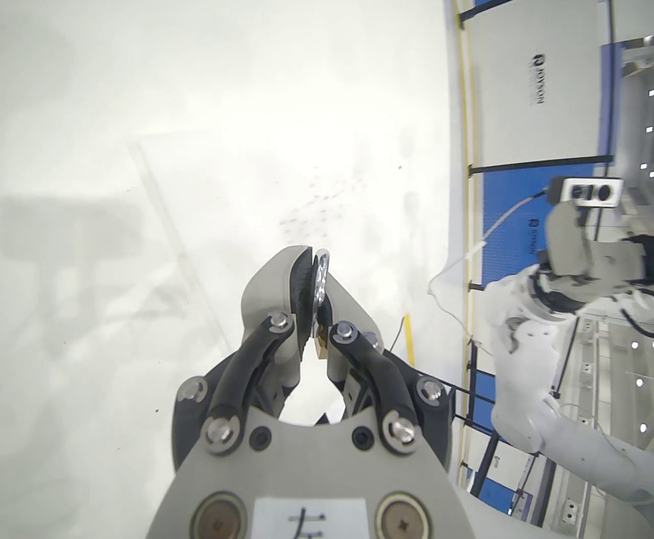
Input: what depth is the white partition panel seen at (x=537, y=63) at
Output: Looks like 180.6 cm.
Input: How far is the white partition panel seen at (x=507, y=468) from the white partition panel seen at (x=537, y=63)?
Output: Just about 508.3 cm.
